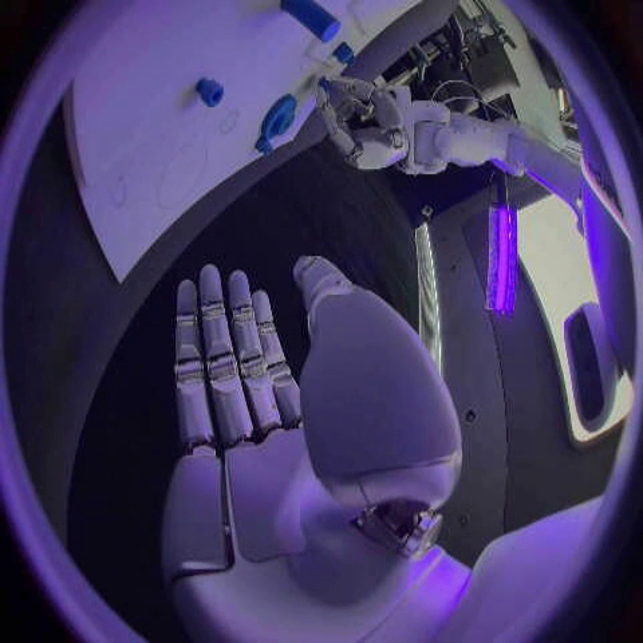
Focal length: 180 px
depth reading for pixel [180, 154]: 0.1 meters
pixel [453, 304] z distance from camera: 1.8 meters
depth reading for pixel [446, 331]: 1.7 meters
